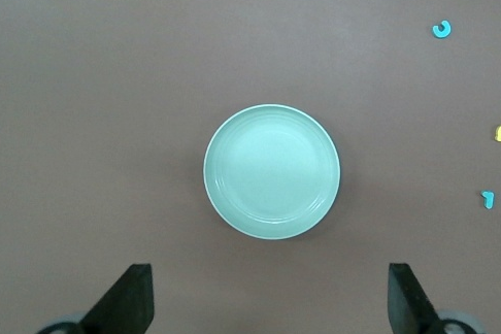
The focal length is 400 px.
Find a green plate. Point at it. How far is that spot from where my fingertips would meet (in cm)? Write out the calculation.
Where the fingertips would meet: pixel (271, 272), depth: about 16.4 cm
Green plate: pixel (271, 162), depth: about 59.6 cm
Forward = object depth - fingertip depth = 59.6 - 16.4 = 43.2 cm
Right of the fingertips: about -2.7 cm
Down from the fingertips: about -0.1 cm
Distance = sqrt(forward^2 + right^2 + down^2) = sqrt(43.2^2 + (-2.7)^2 + (-0.1)^2) = 43.3 cm
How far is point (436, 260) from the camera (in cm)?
60.0
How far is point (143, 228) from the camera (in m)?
0.617
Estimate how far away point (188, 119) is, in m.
0.600
